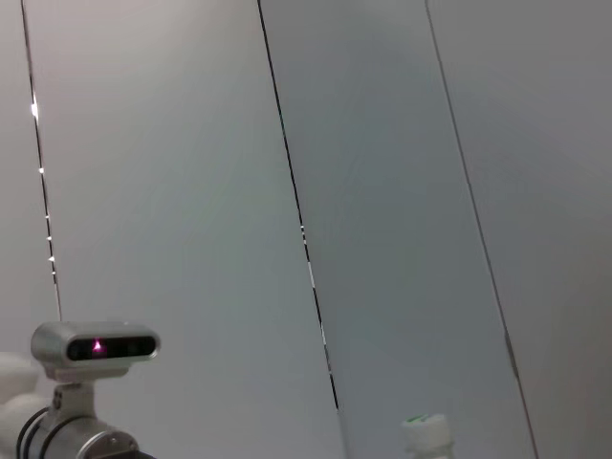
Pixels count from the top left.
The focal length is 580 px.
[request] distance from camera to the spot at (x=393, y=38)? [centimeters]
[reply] around 76.1 centimeters
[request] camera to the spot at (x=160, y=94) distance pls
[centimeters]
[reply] around 95.4 centimeters
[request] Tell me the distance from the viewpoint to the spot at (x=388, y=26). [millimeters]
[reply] around 768 millimeters
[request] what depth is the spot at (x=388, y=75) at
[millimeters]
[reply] around 775 millimeters
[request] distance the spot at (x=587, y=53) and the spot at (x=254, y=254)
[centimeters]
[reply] around 59.1 centimeters
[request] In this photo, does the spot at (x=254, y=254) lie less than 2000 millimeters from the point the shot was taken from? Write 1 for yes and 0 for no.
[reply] 1
